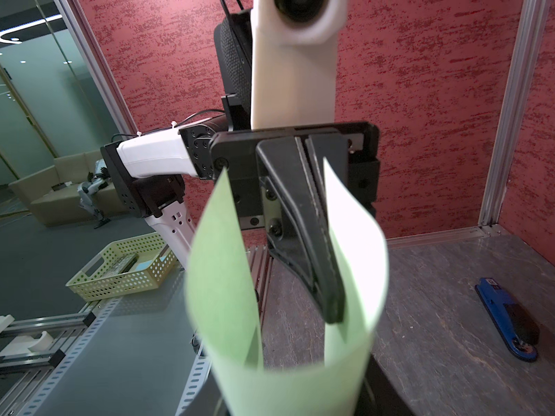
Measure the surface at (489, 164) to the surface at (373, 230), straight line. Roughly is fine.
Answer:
Approx. 837 millimetres
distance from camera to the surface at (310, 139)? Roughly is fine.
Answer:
Approx. 112 millimetres
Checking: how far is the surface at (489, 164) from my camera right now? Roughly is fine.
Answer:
Approx. 637 millimetres
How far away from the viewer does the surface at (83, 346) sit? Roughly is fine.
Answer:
Approx. 661 millimetres
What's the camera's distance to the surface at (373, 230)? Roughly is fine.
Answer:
Approx. 62 millimetres
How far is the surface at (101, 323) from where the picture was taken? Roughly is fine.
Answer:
Approx. 717 millimetres
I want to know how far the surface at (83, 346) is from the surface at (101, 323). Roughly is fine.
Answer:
Approx. 64 millimetres
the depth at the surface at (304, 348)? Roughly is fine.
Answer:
Approx. 507 millimetres
